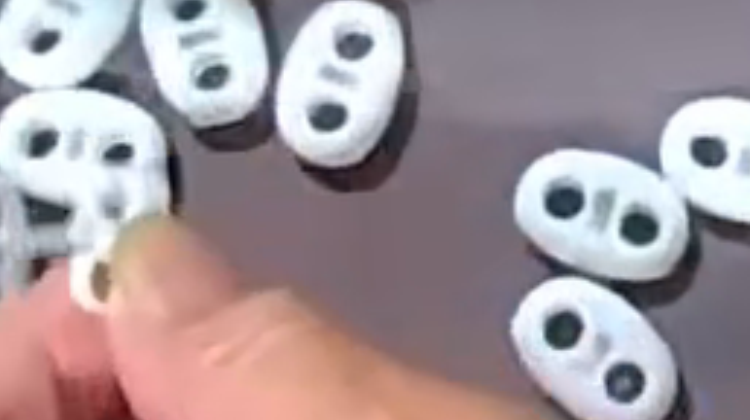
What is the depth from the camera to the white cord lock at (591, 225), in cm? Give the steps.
Opposite edges: (513, 216), (689, 216)
True span across the line of sight ≈ 2.3 cm
Span in the image = 689 - 513 = 176 px
Focal length ≈ 1940 px
Distance from the camera = focal length * true span / span in the image = 1940 * 2.3 / 176 = 25.4 cm
